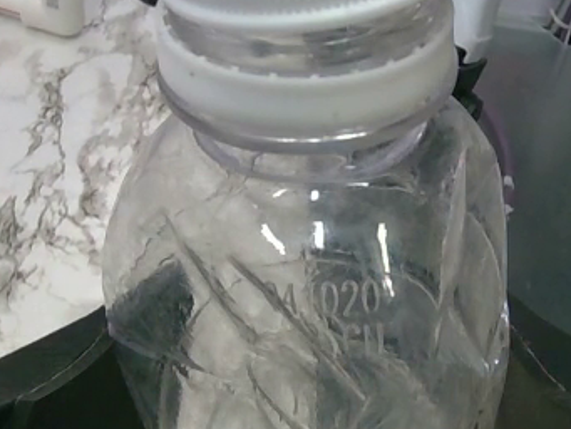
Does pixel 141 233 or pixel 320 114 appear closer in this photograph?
pixel 320 114

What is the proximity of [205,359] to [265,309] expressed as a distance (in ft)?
0.042

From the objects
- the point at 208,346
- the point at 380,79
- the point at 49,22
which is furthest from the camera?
the point at 49,22

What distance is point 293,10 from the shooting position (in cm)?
5.4

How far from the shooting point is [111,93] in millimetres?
558

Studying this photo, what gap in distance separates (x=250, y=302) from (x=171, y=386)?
2.2cm

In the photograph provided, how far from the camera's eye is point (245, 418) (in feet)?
0.269

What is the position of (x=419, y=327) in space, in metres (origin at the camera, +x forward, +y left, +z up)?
(0.075, -0.015, -0.013)

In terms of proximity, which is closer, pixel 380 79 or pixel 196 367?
pixel 380 79

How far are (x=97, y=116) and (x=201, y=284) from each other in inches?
19.16

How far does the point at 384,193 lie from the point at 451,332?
19mm

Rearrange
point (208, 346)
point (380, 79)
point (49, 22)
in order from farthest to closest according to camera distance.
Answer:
point (49, 22) → point (208, 346) → point (380, 79)

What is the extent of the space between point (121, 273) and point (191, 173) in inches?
0.85

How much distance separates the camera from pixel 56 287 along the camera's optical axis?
433 millimetres

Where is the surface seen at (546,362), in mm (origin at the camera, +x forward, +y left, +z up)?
(87, -36, -20)

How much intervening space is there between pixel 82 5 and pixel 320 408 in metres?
0.574

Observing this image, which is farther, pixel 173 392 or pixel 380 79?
pixel 173 392

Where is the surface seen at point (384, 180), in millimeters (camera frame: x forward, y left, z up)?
(71, -11, 4)

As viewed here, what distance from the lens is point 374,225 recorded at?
0.071 meters

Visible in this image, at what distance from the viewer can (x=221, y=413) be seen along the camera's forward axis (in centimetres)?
8.4

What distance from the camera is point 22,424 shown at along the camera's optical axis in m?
0.077

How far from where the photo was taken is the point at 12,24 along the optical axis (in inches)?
23.44

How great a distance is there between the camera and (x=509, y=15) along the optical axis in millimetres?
739
